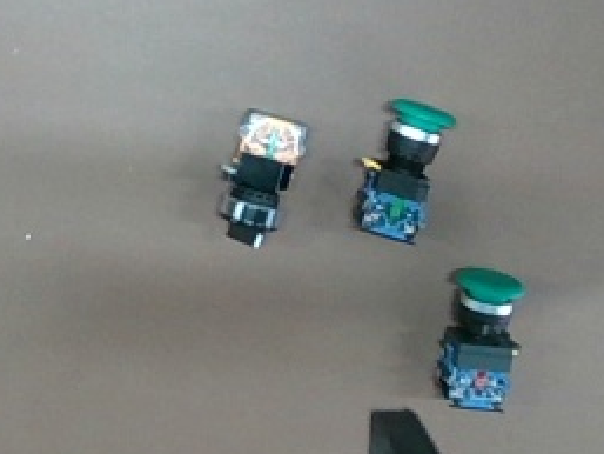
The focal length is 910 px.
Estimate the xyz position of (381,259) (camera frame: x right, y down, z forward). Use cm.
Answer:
(4.6, 1.8, 56.5)

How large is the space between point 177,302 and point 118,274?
0.039m

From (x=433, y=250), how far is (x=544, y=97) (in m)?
0.111

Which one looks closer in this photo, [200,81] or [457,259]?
[200,81]

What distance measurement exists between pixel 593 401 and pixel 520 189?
140 mm

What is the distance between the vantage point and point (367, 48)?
0.535 m

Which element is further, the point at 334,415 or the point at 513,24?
the point at 334,415

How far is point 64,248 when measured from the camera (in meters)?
0.539

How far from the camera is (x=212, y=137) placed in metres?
0.535

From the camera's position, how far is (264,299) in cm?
56.2

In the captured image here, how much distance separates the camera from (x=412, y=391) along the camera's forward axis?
58.7 centimetres

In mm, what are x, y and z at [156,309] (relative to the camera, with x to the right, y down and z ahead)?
(-89, 49, 555)

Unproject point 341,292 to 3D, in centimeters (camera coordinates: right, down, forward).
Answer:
(2.2, 3.8, 56.7)

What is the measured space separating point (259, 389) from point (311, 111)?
0.173 metres

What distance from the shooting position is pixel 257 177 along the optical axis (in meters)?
0.522

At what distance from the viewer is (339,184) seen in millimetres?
551

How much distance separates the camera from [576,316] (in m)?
0.588

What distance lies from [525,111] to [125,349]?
0.910 ft

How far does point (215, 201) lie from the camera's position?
544 mm

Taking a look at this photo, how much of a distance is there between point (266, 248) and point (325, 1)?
15.0 centimetres
